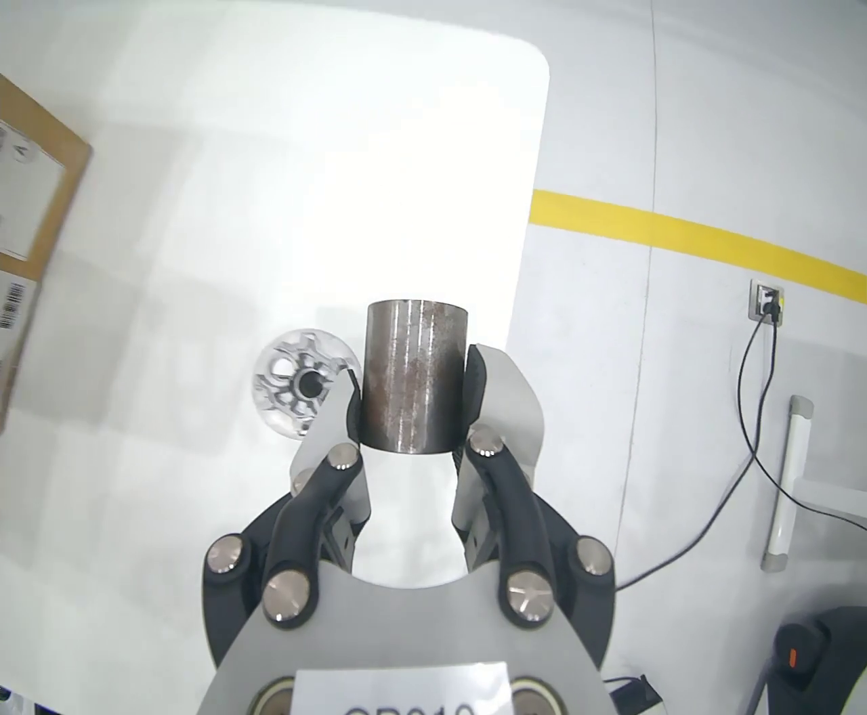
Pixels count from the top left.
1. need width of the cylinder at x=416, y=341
Roughly 0.034 meters.
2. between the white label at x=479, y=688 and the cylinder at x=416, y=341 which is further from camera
The cylinder.
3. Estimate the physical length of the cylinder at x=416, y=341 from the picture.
Roughly 0.049 meters.
